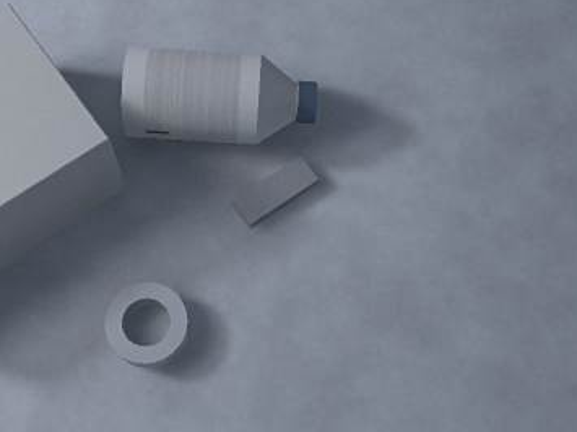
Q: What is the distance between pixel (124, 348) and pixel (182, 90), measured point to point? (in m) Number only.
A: 0.175
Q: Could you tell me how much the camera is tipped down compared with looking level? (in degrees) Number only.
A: 70
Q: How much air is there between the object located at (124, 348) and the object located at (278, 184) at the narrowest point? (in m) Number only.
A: 0.072
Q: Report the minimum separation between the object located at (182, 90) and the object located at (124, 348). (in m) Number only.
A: 0.104
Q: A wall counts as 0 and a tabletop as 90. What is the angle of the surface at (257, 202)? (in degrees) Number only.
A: 90
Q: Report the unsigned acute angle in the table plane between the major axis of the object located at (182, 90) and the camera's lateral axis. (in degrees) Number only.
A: 2
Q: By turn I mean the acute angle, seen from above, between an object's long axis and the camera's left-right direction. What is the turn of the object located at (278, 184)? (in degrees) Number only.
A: 36
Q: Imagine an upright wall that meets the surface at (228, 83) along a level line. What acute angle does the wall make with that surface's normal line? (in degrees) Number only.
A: 11
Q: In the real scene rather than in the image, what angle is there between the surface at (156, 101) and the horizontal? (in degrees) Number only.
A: 38
